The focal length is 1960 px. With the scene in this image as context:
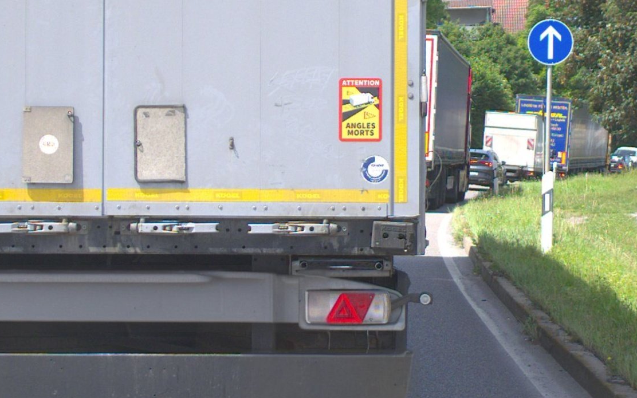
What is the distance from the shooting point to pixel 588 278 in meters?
17.6

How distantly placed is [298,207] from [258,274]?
3532 mm

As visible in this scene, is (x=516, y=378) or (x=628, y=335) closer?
(x=516, y=378)

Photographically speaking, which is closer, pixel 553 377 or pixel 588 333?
pixel 553 377

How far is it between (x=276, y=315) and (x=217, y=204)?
1.90 ft

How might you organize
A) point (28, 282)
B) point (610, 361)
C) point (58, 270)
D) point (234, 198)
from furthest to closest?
point (610, 361), point (58, 270), point (28, 282), point (234, 198)

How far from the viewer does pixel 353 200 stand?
25.2 ft

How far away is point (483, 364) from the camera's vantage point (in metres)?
12.9

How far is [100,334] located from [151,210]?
1315mm

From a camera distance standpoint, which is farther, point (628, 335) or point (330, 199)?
point (628, 335)

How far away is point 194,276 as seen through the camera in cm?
1325

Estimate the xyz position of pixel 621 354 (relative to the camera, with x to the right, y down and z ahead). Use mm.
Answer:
(1808, 918, 11753)

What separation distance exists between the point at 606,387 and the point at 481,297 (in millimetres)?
7194

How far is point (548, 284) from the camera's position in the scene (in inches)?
677

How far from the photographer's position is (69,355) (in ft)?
28.1

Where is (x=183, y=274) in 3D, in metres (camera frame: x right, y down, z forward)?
(-0.91, 0.51, 13.29)

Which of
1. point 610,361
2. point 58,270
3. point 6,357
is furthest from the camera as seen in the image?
point 610,361

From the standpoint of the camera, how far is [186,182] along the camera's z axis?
7952 mm

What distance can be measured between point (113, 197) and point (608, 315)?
23.8 feet

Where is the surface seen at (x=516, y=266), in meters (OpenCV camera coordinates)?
(2.02, 0.67, 20.05)

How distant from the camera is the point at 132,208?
7698 millimetres

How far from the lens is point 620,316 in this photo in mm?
14345

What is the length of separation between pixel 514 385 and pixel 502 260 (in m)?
9.90
